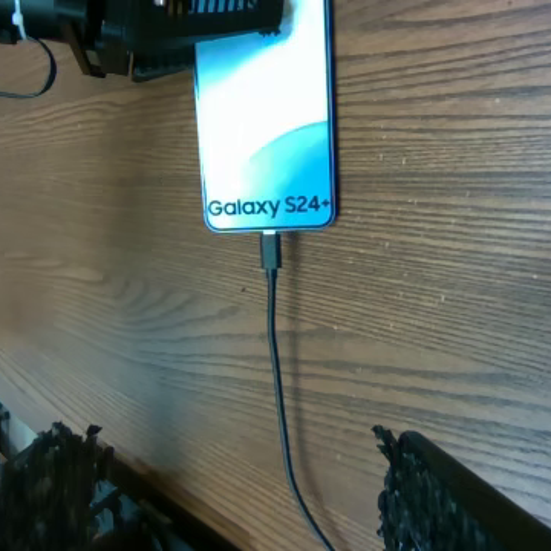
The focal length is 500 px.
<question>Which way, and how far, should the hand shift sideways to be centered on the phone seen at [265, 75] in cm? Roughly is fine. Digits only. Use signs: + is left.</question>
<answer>-1</answer>
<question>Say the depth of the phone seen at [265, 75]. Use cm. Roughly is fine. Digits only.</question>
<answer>28</answer>
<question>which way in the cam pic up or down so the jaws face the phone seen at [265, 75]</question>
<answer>up</answer>
